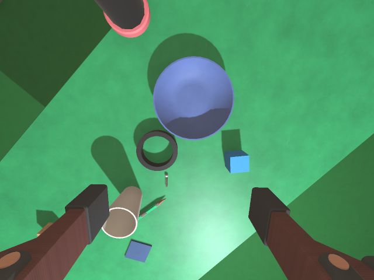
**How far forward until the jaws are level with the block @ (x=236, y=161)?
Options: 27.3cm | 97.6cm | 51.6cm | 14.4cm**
27.3cm

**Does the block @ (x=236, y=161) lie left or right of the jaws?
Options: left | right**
right

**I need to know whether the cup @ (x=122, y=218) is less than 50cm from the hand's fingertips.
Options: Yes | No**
Yes

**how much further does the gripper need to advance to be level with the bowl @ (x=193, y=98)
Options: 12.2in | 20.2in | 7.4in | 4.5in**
12.2in

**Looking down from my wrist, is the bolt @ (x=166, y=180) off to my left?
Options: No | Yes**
Yes

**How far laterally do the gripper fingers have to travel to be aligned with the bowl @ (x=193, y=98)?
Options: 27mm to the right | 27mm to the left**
27mm to the right

